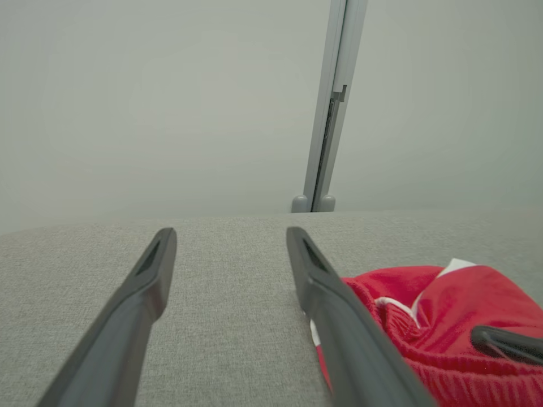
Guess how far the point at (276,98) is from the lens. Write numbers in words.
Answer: sixty-two centimetres
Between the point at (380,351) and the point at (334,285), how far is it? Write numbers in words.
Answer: two centimetres
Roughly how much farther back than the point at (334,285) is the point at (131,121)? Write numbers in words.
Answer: fifty centimetres
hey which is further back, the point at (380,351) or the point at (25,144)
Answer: the point at (25,144)
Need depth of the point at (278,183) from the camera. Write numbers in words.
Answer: seventy-two centimetres
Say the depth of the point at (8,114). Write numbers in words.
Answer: fifty-one centimetres
